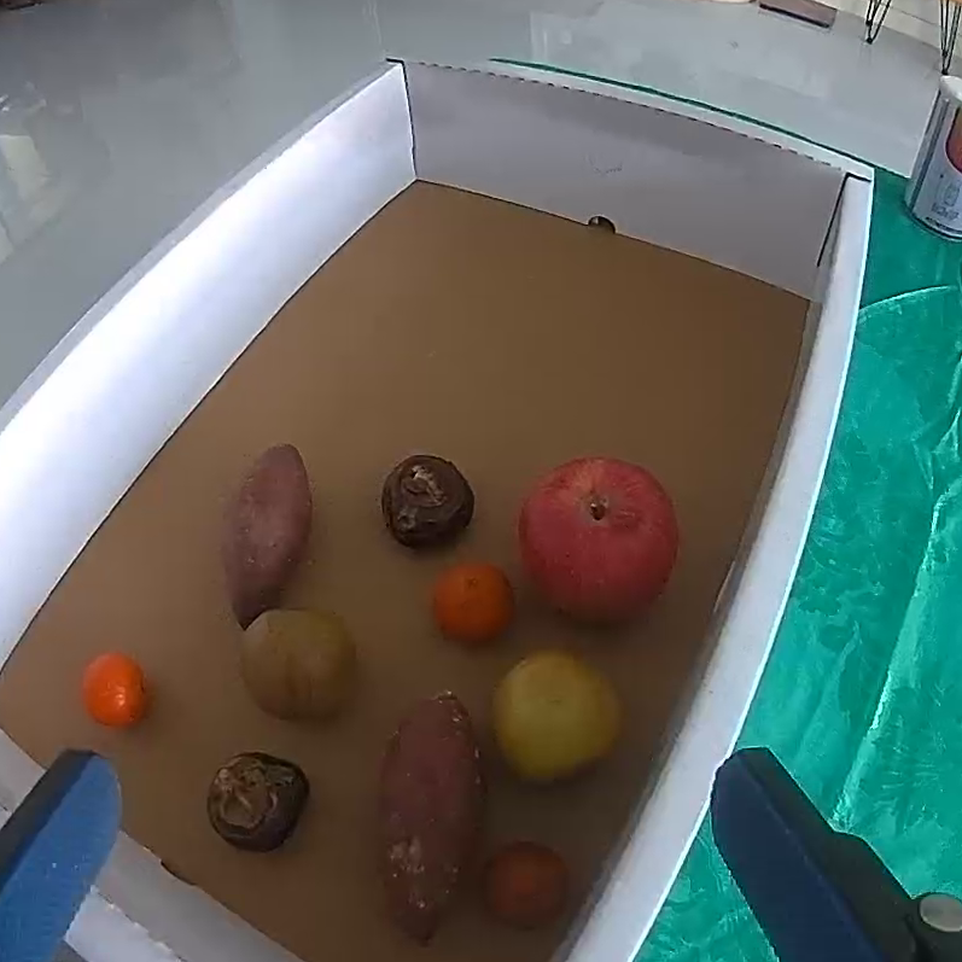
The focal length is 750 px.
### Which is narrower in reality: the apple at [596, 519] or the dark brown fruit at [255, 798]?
The dark brown fruit

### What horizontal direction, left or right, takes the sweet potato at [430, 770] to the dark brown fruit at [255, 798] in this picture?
Left

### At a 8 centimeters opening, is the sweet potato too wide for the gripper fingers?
No

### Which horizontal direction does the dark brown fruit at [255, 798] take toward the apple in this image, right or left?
Right

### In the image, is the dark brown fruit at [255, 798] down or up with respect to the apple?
Down

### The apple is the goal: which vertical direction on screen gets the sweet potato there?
Up

